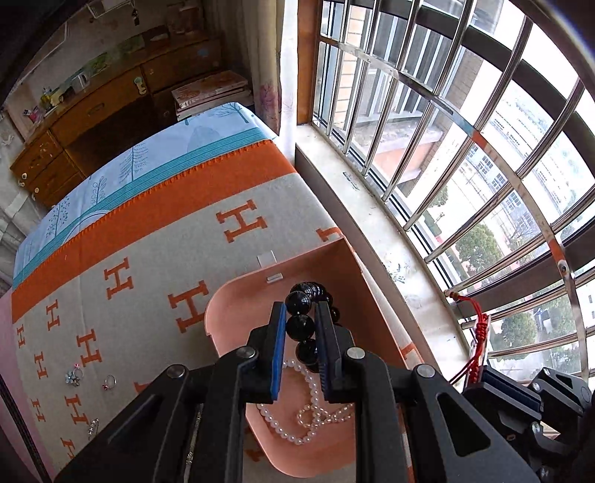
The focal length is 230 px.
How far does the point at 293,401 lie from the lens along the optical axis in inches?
6.82

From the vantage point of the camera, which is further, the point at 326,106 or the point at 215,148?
the point at 326,106

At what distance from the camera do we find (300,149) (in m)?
0.799

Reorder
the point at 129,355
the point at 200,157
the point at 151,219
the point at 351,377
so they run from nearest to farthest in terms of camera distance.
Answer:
the point at 351,377
the point at 129,355
the point at 151,219
the point at 200,157

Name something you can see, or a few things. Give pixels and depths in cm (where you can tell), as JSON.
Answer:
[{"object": "open pink box", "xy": [238, 294], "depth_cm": 19.0}, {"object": "ring", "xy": [110, 381]}, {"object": "flower brooch", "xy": [73, 377]}, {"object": "red cord", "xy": [480, 346]}, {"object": "black bead bracelet", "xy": [300, 303]}, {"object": "orange-and-grey blanket", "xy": [149, 238], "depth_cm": 24.0}]

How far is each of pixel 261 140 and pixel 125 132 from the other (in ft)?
3.138

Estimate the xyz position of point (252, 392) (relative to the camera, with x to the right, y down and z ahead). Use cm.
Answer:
(-1.5, 4.7, 6.5)

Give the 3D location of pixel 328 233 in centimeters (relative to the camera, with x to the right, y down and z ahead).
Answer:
(3.5, -2.0, 24.6)

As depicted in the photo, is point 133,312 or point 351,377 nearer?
point 351,377

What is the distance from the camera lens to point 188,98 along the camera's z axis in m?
0.553

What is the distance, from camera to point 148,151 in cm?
30.9

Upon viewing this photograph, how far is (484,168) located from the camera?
312mm

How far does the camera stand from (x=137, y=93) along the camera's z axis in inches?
23.08

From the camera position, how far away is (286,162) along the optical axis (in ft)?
0.952

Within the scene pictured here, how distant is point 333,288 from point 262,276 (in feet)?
0.225

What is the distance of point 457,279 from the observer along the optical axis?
1.722 ft

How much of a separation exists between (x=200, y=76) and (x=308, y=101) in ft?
1.511

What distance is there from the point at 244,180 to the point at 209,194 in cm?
4.7
